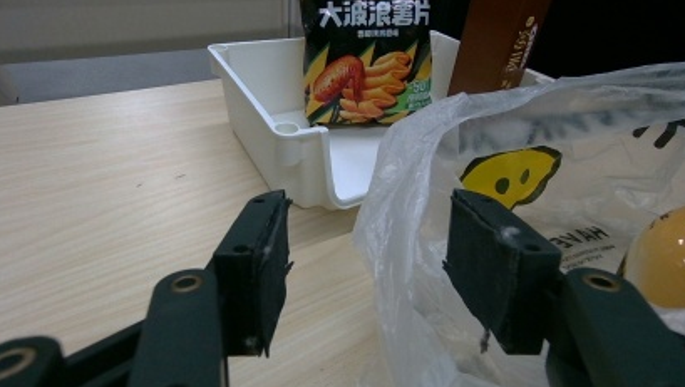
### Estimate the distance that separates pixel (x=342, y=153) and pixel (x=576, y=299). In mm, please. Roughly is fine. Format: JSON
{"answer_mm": 316}

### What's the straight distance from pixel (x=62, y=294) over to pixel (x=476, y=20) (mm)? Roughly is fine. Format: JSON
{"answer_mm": 385}

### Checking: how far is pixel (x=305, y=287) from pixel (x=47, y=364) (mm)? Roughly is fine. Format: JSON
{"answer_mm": 194}

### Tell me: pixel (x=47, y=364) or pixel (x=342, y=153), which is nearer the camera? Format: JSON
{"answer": "pixel (x=47, y=364)"}

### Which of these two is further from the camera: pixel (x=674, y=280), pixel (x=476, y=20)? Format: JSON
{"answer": "pixel (x=476, y=20)"}

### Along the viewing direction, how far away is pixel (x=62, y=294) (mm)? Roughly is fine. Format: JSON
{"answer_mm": 219}

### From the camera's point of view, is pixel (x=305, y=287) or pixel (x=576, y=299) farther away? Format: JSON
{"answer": "pixel (x=305, y=287)"}

